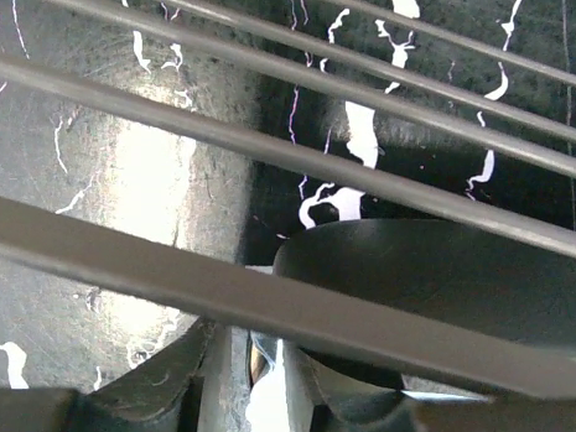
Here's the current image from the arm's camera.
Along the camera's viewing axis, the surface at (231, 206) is 15.3cm out.
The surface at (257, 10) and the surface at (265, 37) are 0.8cm apart.
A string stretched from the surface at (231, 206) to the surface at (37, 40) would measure 7.2cm.
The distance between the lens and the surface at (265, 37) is 13.3cm.
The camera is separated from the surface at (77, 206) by 15.2cm.
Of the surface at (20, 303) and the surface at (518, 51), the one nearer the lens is the surface at (518, 51).
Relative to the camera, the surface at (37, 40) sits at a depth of 13.5cm.
